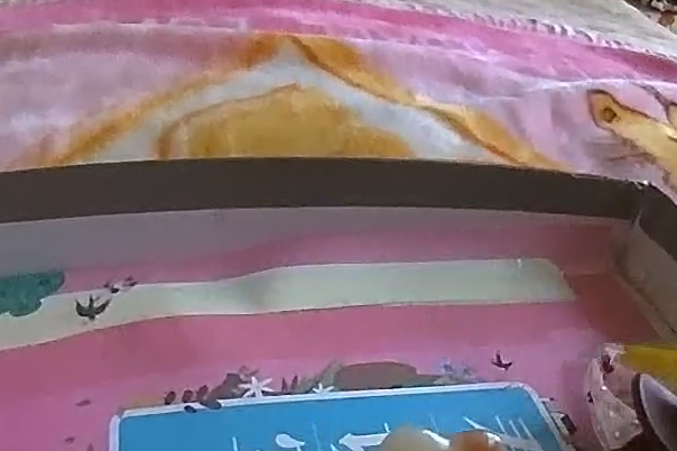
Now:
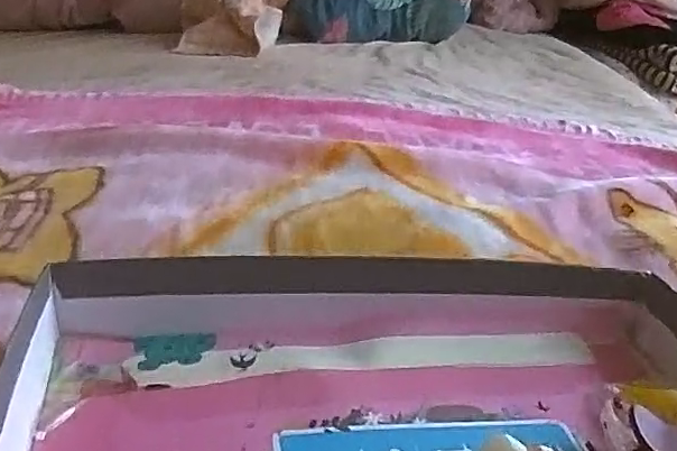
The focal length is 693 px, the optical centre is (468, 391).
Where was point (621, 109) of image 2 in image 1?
[599, 14]
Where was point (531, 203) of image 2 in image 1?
[496, 103]
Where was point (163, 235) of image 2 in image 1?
[31, 148]
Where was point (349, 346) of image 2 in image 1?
[237, 280]
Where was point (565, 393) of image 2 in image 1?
[533, 343]
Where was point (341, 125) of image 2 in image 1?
[274, 18]
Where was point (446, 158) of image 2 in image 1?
[396, 52]
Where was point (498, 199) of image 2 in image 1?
[456, 97]
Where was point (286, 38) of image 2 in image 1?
out of view
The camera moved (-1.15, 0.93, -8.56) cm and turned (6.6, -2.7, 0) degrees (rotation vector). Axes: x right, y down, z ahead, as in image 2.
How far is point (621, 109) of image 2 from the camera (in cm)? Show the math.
In image 1: (599, 14)
Lens distortion: too large to triangulate
Depth ~ 93.5 cm
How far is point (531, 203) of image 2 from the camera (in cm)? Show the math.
In image 1: (496, 103)
Lens distortion: too large to triangulate
Depth ~ 50.4 cm
